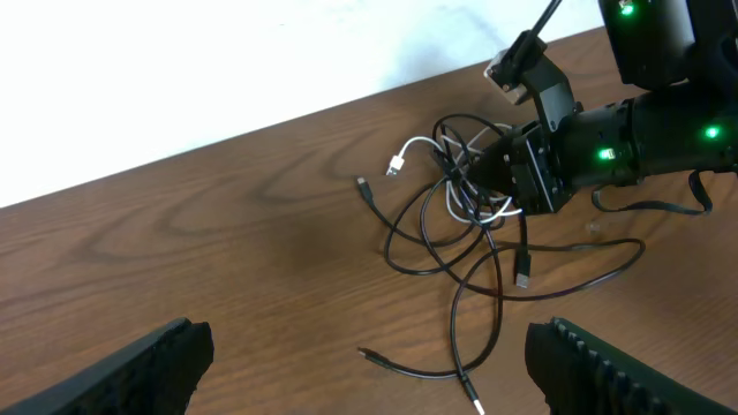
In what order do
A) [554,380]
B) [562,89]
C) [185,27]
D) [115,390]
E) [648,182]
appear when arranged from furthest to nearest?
[648,182], [185,27], [562,89], [554,380], [115,390]

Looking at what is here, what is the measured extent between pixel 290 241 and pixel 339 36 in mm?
252

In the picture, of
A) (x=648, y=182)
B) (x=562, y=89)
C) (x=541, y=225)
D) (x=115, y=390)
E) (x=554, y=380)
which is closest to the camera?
(x=115, y=390)

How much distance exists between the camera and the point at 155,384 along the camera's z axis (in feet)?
0.259

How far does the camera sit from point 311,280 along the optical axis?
1.335 feet

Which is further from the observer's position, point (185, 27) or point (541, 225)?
point (541, 225)

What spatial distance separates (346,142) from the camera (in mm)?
506

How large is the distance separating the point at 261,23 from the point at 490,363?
0.422m

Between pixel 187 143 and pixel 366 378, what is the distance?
0.361m

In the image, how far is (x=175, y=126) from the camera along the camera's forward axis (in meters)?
0.454

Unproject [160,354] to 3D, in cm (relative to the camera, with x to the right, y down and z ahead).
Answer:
(-4.6, 3.2, 8.0)

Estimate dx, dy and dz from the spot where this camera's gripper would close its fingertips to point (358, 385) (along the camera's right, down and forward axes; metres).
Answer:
(-0.012, 0.135, 0.260)

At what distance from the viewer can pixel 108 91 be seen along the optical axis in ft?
1.269

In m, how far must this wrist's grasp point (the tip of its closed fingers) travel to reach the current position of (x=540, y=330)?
0.047

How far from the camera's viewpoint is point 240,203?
45.4cm

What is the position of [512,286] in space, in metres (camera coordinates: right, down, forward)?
(0.154, 0.086, 0.409)

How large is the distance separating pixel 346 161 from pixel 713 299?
44.5 centimetres

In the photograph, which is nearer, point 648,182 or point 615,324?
point 615,324

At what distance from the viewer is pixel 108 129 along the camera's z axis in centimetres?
42.0

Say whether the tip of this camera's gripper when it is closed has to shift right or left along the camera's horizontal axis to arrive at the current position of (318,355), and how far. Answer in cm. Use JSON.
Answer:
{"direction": "left", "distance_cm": 5.1}

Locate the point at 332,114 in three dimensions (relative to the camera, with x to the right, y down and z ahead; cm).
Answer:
(-5.5, -13.2, 53.1)

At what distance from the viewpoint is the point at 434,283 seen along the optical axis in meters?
0.408

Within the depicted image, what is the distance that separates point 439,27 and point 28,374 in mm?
598

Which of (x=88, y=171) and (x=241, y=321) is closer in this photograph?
(x=241, y=321)

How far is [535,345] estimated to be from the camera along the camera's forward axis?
102 mm

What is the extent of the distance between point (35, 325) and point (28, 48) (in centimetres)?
26.6

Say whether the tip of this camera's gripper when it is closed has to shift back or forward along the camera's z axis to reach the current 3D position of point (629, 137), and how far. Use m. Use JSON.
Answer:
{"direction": "forward", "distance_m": 0.151}
